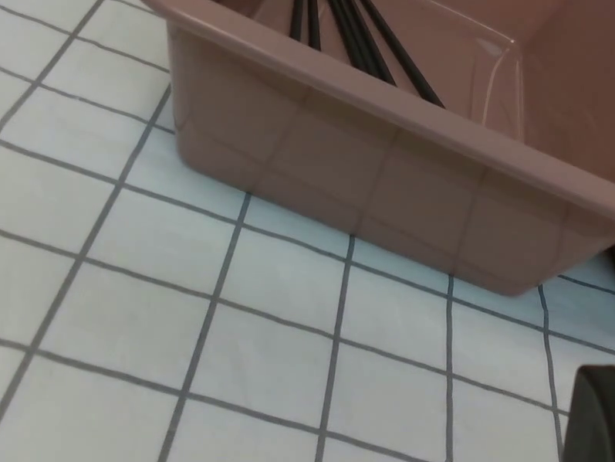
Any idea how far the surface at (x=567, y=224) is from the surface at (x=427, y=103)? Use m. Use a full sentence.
The vector from the surface at (x=567, y=224) to the surface at (x=427, y=103) has a length of 0.075 m.
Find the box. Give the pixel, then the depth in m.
(x=398, y=148), 0.245 m
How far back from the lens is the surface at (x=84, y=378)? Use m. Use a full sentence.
The surface at (x=84, y=378) has a depth from the camera of 0.221 m.
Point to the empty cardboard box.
I don't see the empty cardboard box anywhere in the frame.
